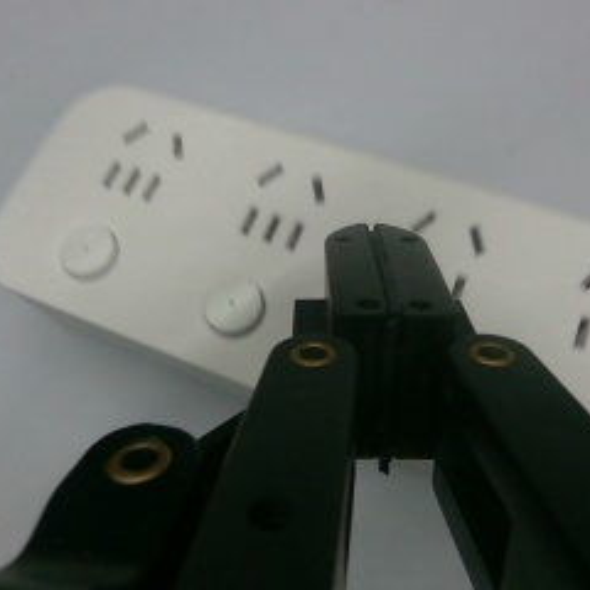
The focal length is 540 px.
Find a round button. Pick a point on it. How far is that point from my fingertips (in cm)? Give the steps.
Where the fingertips would meet: at (382, 304), depth: about 11.2 cm
Round button: at (234, 301), depth: about 12.8 cm
Forward = object depth - fingertip depth = 12.8 - 11.2 = 1.6 cm
Right of the fingertips: about -3.4 cm
Down from the fingertips: about -0.1 cm
Straight-line distance = sqrt(forward^2 + right^2 + down^2) = sqrt(1.6^2 + (-3.4)^2 + (-0.1)^2) = 3.8 cm
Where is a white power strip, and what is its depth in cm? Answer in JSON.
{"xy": [175, 205], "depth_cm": 14.0}
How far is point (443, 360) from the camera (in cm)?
7.9
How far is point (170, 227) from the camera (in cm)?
13.8
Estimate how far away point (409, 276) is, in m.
0.094
